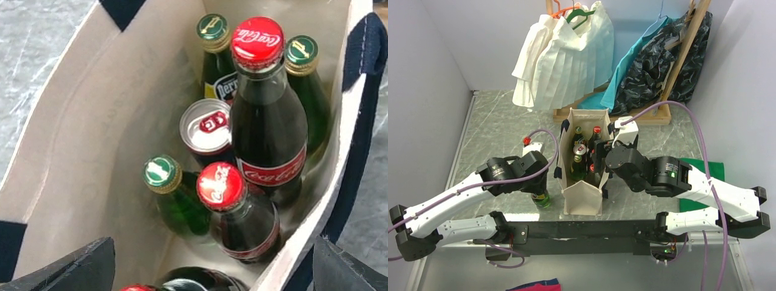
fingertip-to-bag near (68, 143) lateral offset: 11 centimeters left.
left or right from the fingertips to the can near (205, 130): Left.
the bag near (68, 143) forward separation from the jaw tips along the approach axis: 13 centimeters.
